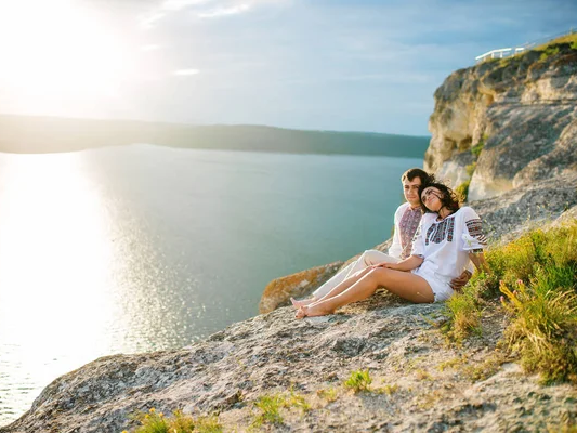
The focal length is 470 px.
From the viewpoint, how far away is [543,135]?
21086mm

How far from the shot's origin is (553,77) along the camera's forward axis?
979 inches

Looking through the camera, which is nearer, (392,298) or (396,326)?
(396,326)

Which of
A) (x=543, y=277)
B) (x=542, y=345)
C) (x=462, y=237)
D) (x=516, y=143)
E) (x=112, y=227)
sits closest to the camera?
(x=542, y=345)

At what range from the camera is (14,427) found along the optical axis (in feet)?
18.9

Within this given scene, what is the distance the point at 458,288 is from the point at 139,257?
38.4 metres

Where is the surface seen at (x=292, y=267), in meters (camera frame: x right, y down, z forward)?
(0.33, 4.09, 37.48)

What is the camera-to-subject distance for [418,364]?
4.43 m

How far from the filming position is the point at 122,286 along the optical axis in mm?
34221

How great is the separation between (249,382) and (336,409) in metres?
1.26

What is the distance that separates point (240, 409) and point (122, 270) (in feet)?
119

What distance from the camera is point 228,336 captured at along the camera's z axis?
23.4 feet

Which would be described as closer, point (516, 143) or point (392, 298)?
point (392, 298)

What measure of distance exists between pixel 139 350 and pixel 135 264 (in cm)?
1475

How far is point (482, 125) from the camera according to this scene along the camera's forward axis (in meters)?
30.3

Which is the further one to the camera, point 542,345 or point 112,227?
point 112,227

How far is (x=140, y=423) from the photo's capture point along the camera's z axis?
480cm

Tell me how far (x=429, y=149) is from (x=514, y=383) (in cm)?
4278

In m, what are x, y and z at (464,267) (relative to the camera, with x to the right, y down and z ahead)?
(2.31, 0.68, 6.22)

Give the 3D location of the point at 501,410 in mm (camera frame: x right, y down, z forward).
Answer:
(1530, 1395, 3407)

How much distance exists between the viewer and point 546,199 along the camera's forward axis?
11495 mm

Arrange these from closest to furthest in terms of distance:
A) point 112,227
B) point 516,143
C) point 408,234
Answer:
point 408,234, point 516,143, point 112,227

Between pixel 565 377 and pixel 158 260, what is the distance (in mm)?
38317
